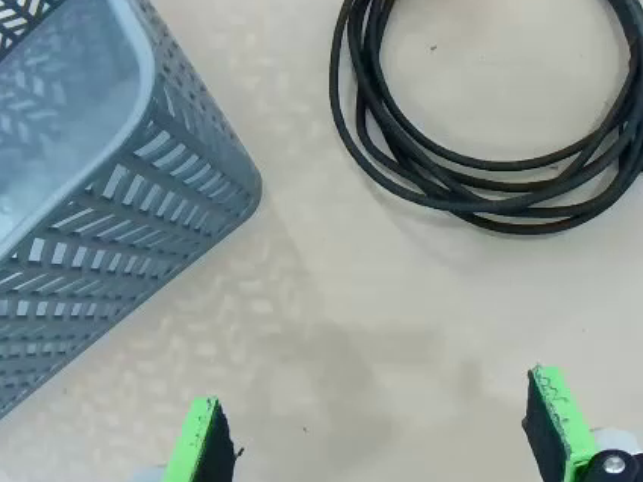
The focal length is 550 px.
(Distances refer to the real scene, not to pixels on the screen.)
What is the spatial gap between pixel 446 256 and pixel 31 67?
282mm

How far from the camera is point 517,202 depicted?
0.215 metres

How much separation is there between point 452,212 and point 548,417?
0.138 meters

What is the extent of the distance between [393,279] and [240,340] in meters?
0.079

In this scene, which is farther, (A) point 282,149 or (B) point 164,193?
(A) point 282,149

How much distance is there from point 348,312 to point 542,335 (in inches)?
3.49

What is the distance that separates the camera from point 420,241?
246mm

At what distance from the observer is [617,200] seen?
228mm

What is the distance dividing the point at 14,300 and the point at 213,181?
9.0 cm

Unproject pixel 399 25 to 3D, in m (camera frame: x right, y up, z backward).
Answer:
(0.038, 0.110, -0.262)

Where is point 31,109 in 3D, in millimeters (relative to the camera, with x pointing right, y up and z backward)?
(-184, 80, -306)

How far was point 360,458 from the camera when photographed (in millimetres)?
239

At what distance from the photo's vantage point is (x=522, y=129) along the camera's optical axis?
0.242m

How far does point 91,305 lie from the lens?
235 millimetres

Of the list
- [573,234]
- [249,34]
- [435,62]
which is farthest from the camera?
[249,34]

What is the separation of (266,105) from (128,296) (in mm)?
116

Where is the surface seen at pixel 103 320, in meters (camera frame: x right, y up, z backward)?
(-0.109, -0.040, -0.258)

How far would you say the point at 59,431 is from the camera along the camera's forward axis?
0.906ft

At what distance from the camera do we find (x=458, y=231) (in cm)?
24.3

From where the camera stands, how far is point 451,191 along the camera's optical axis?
0.779 feet

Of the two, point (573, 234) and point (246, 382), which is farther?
point (246, 382)

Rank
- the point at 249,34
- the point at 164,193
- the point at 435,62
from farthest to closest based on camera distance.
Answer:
the point at 249,34 → the point at 435,62 → the point at 164,193

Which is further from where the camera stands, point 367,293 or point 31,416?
point 31,416
